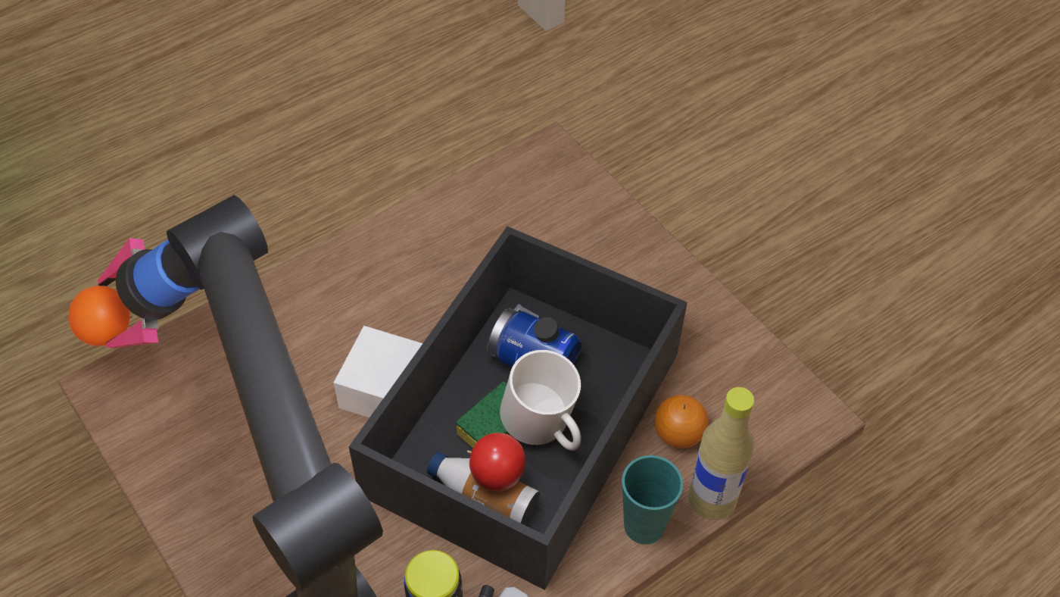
[request] I'm wondering how far the box at x=372, y=370 is from the bottle at x=723, y=458. I need it in metres. A rough figure will do.
[reply] 0.5
[request] Estimate the true distance between the cup at x=650, y=490 and the spot at pixel x=820, y=551. I need it in metres. A rough figure will do.
[reply] 1.0
[request] Quick check: how far is the cap at x=546, y=329 from the spot at pixel x=113, y=117? I need it in metres. A rough figure will do.
[reply] 1.9
[request] What depth would a depth sensor at the camera report for the box at x=372, y=370? I need it in metres. A rough figure will do.
[reply] 1.6
[request] What depth would a depth sensor at the camera report for the bottle at x=723, y=458? I need it in metres. A rough figure will do.
[reply] 1.4
[request] how far is the spot at pixel x=712, y=192 from the spot at pixel x=559, y=516 in real life
I need it in metres. A rough figure will do.
[reply] 1.7
[request] At what distance from the camera does the cap at x=546, y=329 appear? I need it in metres. A rough figure will do.
[reply] 1.6
[request] Now determine: the cup at x=650, y=490 or the spot at pixel x=712, y=192, which is farther from the camera?
[reply] spot at pixel x=712, y=192
